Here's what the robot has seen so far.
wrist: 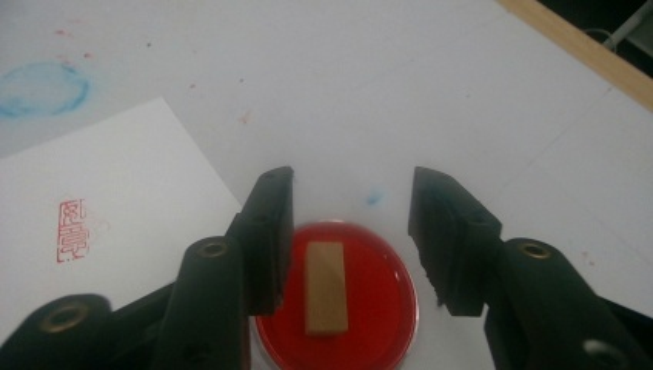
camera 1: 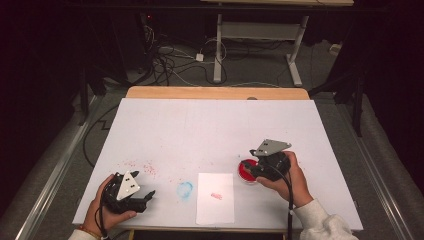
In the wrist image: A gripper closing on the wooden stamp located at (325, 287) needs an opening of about 0.016 m.
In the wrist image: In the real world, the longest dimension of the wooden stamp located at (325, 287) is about 0.036 m.
